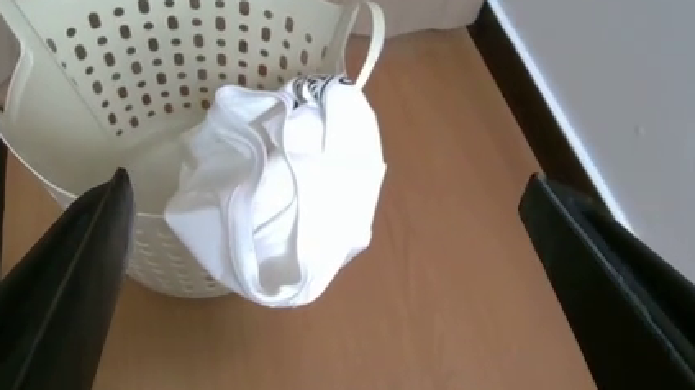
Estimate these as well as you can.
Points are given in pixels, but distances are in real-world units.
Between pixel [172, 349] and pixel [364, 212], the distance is 16.0 inches.
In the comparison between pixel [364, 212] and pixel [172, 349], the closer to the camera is pixel [364, 212].
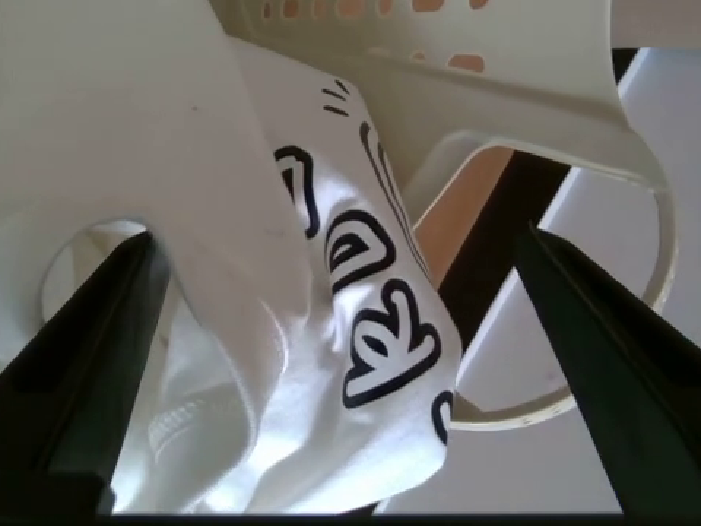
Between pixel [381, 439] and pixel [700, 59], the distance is 30.6 inches.
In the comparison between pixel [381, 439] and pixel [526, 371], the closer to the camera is pixel [381, 439].
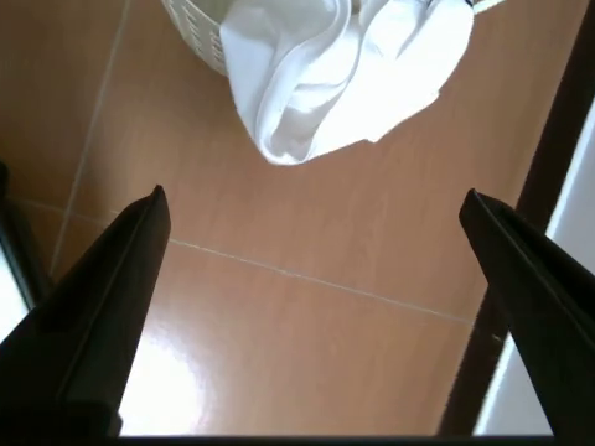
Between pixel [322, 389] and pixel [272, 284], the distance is 9.3 inches.
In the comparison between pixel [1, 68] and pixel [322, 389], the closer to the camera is pixel [1, 68].
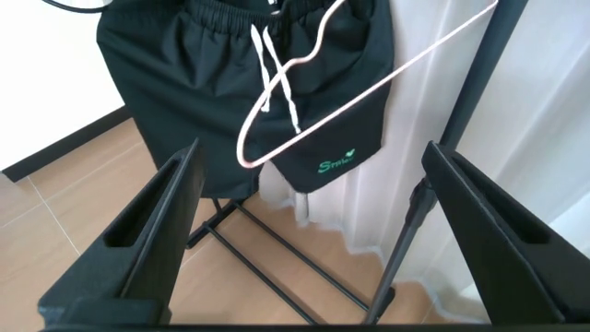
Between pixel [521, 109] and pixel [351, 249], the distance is 34.9 inches.
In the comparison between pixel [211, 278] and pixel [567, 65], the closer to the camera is pixel [567, 65].
